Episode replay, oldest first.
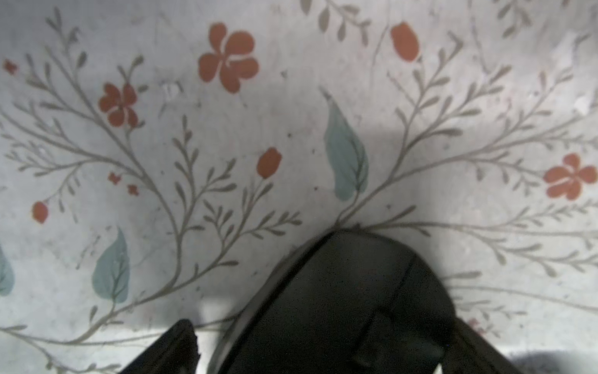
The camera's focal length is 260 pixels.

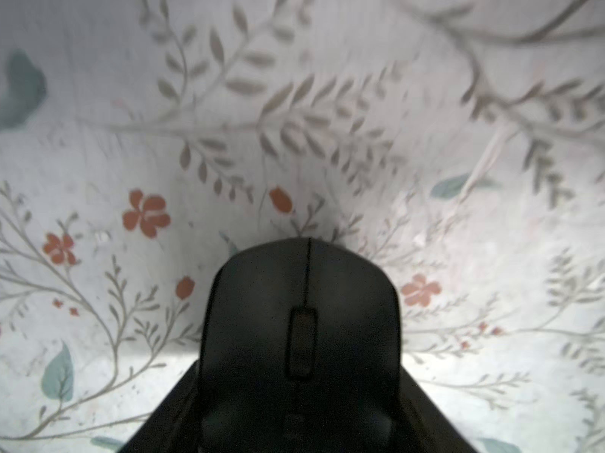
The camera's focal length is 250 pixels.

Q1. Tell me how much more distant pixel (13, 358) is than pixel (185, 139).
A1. That's about 0.02 m.

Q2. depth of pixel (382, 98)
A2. I'd estimate 0.08 m.

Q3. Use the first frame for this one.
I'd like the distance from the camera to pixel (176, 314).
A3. The camera is 0.10 m from pixel (176, 314).

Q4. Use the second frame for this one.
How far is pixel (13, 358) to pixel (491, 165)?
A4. ~0.20 m

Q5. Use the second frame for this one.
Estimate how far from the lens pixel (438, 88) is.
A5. 0.08 m from the camera.

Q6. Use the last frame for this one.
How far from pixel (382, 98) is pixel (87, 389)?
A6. About 0.16 m apart.

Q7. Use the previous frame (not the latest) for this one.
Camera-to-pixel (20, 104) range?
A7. Close to 0.08 m.

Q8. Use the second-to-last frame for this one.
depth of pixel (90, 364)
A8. 0.12 m, roughly.

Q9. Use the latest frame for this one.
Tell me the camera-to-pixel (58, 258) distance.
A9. 0.09 m from the camera.

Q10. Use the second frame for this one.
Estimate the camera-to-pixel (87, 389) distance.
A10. 0.11 m from the camera.

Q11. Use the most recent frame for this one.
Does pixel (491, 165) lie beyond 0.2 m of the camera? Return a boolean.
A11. false

